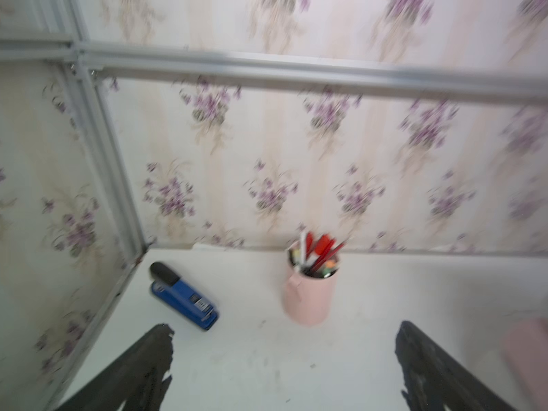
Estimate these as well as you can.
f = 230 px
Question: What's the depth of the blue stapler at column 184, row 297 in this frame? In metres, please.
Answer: Approximately 0.410 m.

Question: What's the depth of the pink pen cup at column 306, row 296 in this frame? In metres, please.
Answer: Approximately 0.381 m.

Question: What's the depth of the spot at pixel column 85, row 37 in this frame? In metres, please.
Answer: Approximately 0.362 m.

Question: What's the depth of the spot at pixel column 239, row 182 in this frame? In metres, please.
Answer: Approximately 0.504 m.

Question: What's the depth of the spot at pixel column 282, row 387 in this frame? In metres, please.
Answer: Approximately 0.348 m.

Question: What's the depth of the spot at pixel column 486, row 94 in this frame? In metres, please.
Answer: Approximately 0.431 m.

